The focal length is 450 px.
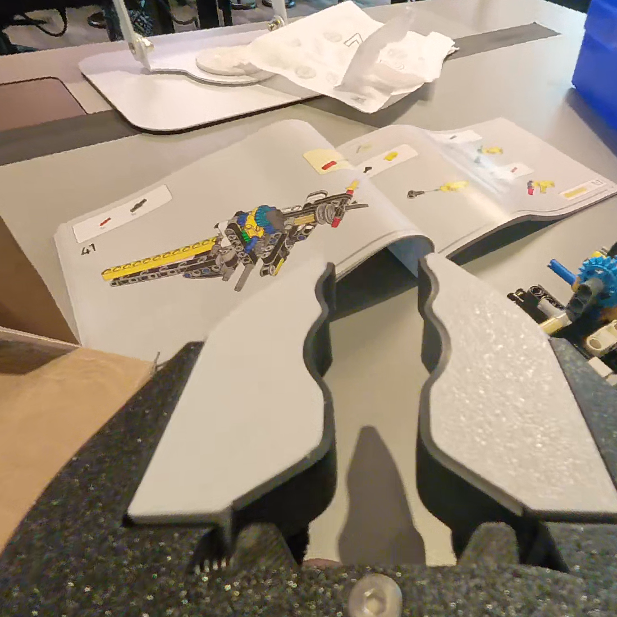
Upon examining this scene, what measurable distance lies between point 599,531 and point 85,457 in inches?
3.00

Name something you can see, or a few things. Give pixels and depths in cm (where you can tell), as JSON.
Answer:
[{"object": "part-built lego model", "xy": [616, 305], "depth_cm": 16.9}, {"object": "open instruction booklet", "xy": [284, 206], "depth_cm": 24.1}, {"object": "crumpled paper bag", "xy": [353, 60]}]

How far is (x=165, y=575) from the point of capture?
0.060 metres

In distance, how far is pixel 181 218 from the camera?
256 millimetres

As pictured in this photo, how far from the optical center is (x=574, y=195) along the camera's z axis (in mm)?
292

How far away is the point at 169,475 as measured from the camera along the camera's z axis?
0.238 feet

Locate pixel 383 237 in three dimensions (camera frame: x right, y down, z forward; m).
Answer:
(0.037, -0.035, 0.211)

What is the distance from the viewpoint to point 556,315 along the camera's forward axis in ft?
0.569

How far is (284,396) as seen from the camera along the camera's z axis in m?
0.083

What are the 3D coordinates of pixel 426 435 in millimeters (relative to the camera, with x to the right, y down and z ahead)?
(20, 20, 72)

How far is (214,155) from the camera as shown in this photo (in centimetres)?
27.9

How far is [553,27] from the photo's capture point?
21.91 inches

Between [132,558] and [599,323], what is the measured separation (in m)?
0.188

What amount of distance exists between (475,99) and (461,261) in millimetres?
234
